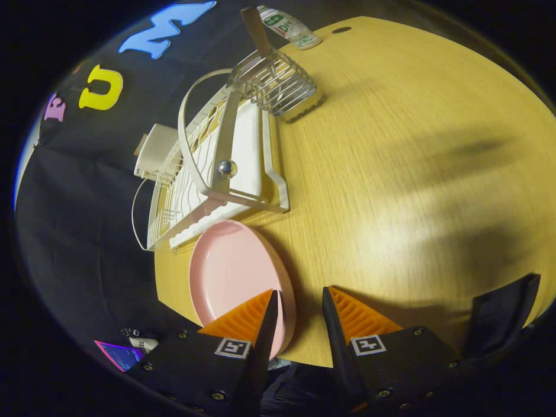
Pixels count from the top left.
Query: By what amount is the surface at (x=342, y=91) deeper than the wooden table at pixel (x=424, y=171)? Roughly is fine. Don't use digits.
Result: sixty-nine millimetres
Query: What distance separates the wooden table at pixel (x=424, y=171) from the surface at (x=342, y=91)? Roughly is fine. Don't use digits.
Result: one hundred forty-nine millimetres
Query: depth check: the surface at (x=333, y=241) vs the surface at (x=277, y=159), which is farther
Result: the surface at (x=277, y=159)
